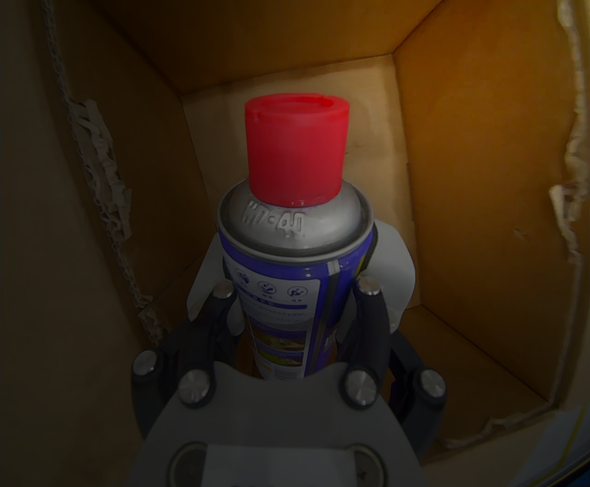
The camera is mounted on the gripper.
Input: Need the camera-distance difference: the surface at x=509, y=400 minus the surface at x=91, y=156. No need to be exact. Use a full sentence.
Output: The extra depth of the surface at x=509, y=400 over the surface at x=91, y=156 is 6 centimetres.
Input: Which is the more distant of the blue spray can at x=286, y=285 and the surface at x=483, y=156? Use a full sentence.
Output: Given the blue spray can at x=286, y=285 and the surface at x=483, y=156, the farther one from the lens is the surface at x=483, y=156.
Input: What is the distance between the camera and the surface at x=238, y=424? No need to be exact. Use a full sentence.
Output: The range from the camera to the surface at x=238, y=424 is 5 centimetres.
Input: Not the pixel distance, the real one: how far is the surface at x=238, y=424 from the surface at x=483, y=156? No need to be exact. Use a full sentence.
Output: The estimated distance from the surface at x=483, y=156 to the surface at x=238, y=424 is 21 centimetres.
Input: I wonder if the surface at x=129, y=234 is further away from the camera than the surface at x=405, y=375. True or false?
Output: True
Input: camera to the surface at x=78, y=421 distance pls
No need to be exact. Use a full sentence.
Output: In this image, the depth of the surface at x=78, y=421 is roughly 9 centimetres.
